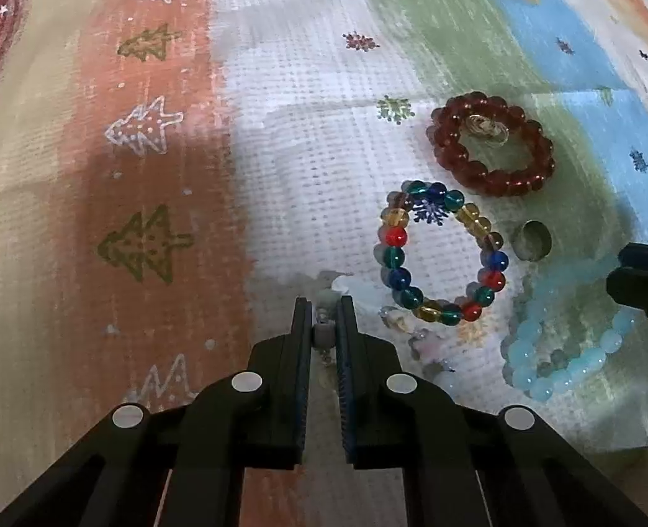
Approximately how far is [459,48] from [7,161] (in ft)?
0.964

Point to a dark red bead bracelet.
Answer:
(492, 143)

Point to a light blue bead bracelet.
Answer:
[557,355]

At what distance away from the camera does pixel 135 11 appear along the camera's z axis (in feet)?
0.653

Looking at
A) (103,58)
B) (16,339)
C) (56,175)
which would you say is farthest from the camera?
(103,58)

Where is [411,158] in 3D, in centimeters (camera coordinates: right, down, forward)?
(4.4, -5.2, 18.1)

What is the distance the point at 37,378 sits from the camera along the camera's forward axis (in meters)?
0.127

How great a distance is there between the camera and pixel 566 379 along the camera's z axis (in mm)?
151

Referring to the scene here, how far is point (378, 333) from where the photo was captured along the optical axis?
0.490 ft

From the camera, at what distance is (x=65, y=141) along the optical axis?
164 millimetres

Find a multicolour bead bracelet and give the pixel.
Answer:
(441, 250)

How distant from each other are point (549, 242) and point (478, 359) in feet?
0.246

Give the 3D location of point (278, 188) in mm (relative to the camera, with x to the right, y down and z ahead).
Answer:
(-20, -33, 167)

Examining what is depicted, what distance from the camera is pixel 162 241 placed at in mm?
154

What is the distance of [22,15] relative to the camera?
0.195 meters

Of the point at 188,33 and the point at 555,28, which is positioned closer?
the point at 188,33

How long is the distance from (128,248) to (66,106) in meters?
0.107

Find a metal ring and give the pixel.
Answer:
(534, 241)

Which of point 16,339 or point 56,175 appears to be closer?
point 16,339

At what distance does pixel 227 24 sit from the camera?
0.199m

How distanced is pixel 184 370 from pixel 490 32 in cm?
29.0
